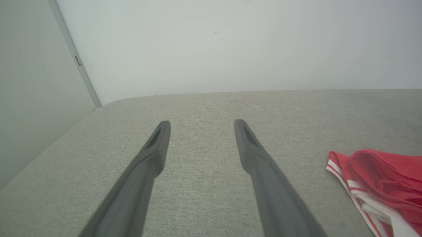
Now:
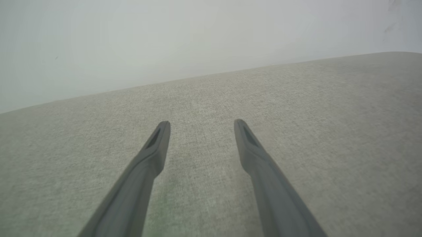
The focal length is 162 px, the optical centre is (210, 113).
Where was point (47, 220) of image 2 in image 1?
[202, 134]
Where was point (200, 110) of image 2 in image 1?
[257, 108]
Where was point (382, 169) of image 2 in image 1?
[341, 142]
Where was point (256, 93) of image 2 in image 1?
[290, 104]
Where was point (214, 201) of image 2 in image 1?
[263, 138]
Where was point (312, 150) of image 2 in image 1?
[309, 131]
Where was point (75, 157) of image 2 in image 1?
[203, 118]
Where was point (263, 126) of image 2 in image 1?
[289, 119]
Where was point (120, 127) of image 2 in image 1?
[218, 110]
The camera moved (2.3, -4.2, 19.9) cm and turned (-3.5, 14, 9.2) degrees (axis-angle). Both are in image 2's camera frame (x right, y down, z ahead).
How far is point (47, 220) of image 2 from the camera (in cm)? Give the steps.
Match in image 1: (202, 134)
Lens distortion: too large to triangulate
Depth by eye ≈ 9.9 cm
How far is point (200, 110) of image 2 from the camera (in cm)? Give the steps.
Match in image 1: (257, 108)
Lens distortion: small
With the camera's turn undone = (257, 108) rotated by (3.5, -14, -9.2) degrees = (214, 94)
Parallax in y = 94 - 110 = -16 px
Pixels from centre = 94 - 113 = -19 px
Depth = (focal length * move down - pixels from centre * move ahead) / parallax = (162 * (-4.2) - (-19) * 19.9) / (-16) = (-680.4 - (-378.1)) / (-16) = -302.3 / (-16) = 18.9 cm
